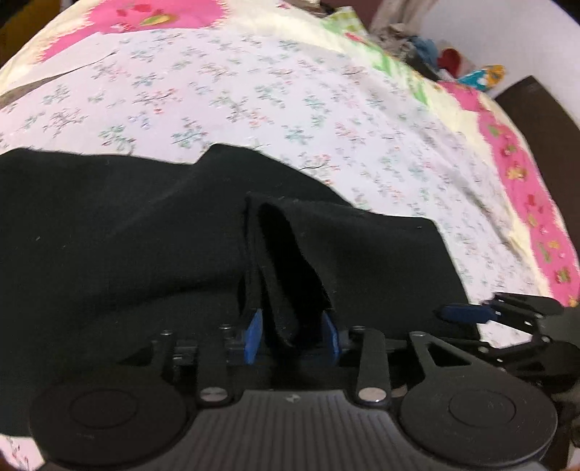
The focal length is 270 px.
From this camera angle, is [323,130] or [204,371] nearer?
[204,371]

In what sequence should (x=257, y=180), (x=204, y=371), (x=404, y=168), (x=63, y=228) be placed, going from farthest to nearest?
(x=404, y=168) → (x=257, y=180) → (x=63, y=228) → (x=204, y=371)

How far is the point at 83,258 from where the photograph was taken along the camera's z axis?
13.7 cm

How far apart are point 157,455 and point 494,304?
27.9 cm

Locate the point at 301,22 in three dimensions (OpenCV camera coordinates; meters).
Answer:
(0.023, -0.518, 0.447)

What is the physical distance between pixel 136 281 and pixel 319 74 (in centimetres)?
47.5

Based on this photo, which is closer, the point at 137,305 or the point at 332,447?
the point at 332,447

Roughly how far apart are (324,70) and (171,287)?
506mm

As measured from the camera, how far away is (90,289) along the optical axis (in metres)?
0.13

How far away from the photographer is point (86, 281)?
5.17 inches

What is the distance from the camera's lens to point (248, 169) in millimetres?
222

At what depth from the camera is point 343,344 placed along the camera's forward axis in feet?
0.33

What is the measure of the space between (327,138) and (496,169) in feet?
2.75

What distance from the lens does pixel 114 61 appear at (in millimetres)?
245

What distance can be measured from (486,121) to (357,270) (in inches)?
46.53

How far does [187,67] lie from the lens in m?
0.29

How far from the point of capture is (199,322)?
15.9 centimetres

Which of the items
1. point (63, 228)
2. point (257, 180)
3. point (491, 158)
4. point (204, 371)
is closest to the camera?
point (204, 371)

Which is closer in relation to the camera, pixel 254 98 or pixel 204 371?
pixel 204 371

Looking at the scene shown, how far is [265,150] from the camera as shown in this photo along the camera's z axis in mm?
283

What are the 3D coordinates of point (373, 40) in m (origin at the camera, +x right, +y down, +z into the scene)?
(0.595, -1.533, 1.447)

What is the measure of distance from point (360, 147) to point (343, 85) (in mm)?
203

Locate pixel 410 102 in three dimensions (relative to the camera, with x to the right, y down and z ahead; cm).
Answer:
(27.3, -33.8, 50.3)
